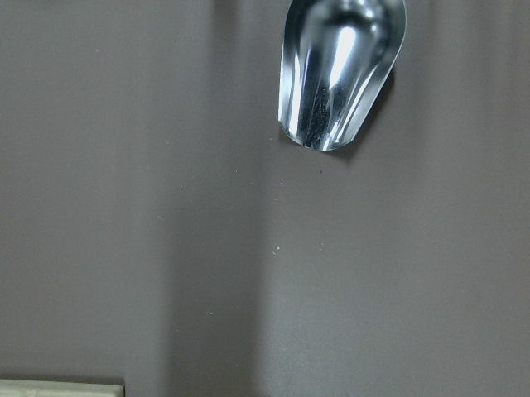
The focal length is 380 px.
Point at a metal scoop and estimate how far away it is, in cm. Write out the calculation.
Location: (341, 43)
Opposite edges: (280, 69), (387, 77)
Span in the image = sqrt((387 - 280)**2 + (77 - 69)**2) = 107 px
Physical span ~ 9.0 cm
Distance from the camera = focal length * physical span / span in the image = 380 * 9.0 / 107 = 32.0 cm
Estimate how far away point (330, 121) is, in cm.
33.0
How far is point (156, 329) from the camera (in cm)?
36.2
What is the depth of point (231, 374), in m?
0.35
